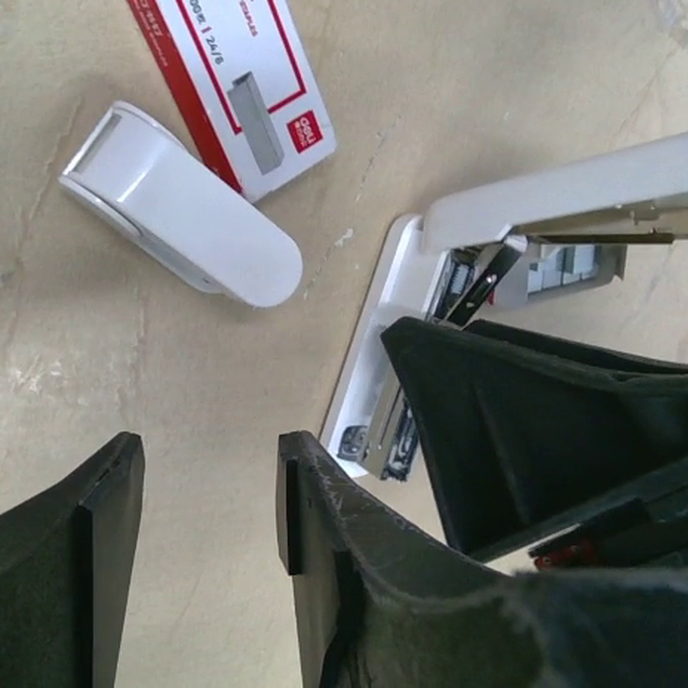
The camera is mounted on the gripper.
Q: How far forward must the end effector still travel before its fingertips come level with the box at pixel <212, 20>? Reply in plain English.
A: Close to 9.6 centimeters.
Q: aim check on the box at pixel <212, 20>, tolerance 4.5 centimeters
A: no
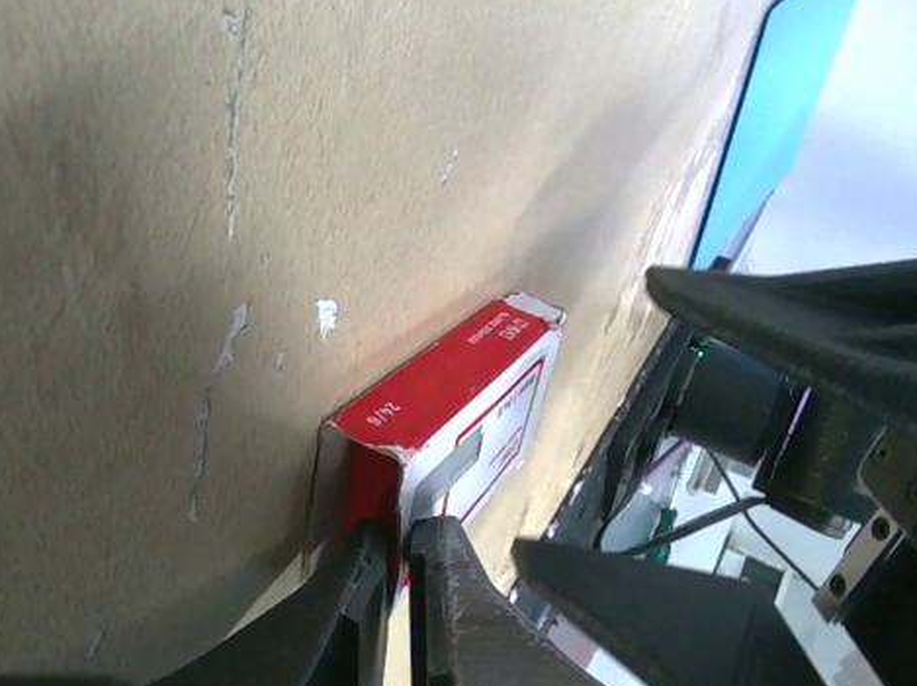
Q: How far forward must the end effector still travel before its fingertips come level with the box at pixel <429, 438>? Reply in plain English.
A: Close to 0.7 centimeters.
